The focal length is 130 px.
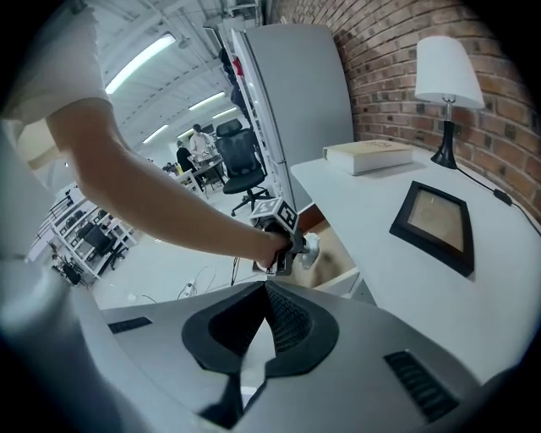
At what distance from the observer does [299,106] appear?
556 millimetres

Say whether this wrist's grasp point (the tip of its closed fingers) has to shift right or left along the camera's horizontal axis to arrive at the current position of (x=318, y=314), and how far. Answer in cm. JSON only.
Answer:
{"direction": "right", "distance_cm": 3.3}

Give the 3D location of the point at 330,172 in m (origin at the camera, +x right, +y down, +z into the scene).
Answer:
(0.156, -0.112, 0.296)

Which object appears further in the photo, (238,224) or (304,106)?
(304,106)

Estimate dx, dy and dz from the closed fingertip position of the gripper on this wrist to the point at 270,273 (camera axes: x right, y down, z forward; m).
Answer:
(0.009, 0.062, 0.144)

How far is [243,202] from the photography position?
1751 mm

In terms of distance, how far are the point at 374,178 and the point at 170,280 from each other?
1.900 m

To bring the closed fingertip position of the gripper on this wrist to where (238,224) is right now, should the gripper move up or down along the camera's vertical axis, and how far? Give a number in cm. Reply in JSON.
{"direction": "up", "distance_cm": 4.2}

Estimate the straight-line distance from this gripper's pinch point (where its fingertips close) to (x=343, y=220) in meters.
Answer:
0.139

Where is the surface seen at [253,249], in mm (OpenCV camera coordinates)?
(-28, 55, 219)

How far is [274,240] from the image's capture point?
0.817 feet

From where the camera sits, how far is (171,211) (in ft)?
0.436

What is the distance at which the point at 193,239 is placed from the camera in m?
0.160

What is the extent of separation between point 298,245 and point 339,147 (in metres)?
0.296

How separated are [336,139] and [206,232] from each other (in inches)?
34.33

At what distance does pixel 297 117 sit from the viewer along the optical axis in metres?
0.592

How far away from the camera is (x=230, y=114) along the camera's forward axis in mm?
3889

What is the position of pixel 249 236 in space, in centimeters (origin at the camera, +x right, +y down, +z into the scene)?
(-3.2, 3.2, 21.3)

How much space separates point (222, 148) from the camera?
1517 millimetres

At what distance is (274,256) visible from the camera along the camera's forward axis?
0.249m

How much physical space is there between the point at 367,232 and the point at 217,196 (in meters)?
2.779

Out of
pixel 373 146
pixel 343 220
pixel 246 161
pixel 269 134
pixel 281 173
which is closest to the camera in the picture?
pixel 343 220

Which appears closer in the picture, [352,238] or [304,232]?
[352,238]

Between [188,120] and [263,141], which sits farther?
[188,120]

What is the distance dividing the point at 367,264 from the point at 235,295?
0.427ft

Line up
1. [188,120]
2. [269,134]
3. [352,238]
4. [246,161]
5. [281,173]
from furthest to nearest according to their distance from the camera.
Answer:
1. [188,120]
2. [246,161]
3. [281,173]
4. [269,134]
5. [352,238]

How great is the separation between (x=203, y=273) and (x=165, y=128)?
5.393 metres
